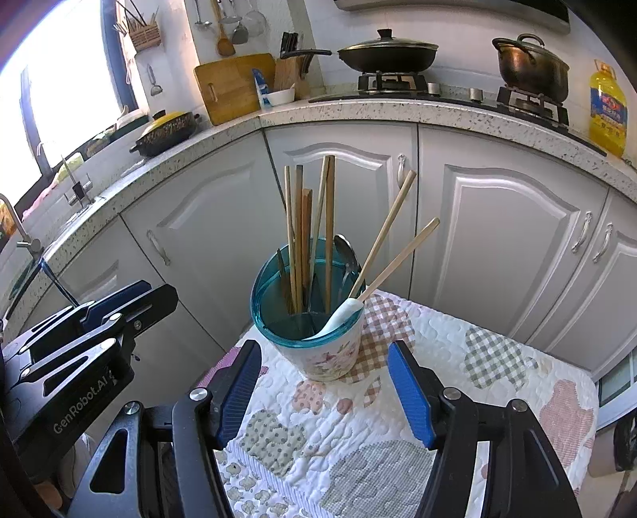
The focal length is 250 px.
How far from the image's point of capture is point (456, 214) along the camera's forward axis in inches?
19.25

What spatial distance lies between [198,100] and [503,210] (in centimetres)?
106.7

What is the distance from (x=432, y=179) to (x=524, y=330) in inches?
21.29

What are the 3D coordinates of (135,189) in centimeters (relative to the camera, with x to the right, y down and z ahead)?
(-39.4, -19.8, 38.3)

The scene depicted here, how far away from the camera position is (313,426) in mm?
263

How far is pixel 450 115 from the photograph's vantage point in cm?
32.5

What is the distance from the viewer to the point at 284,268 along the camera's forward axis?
0.941 feet

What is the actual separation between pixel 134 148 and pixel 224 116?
369 millimetres

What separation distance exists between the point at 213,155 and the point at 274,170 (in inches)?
9.35

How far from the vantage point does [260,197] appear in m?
0.727

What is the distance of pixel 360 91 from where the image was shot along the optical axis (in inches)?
22.76

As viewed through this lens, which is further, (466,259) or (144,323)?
(466,259)

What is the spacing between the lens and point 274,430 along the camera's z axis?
263mm

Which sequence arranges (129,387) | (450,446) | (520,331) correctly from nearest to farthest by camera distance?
(450,446), (129,387), (520,331)

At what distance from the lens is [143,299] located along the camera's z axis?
11.2 cm

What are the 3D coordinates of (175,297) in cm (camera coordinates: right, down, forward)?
(-9.2, 0.9, 13.6)

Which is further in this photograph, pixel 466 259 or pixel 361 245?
pixel 361 245

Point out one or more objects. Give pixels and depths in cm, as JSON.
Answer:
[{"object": "utensil holder", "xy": [322, 351], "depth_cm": 22.5}, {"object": "metal spoon", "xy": [346, 250], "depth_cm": 24.0}, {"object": "quilted cloth", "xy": [457, 358], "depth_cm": 28.3}, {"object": "white spoon", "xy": [339, 314], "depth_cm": 21.7}]
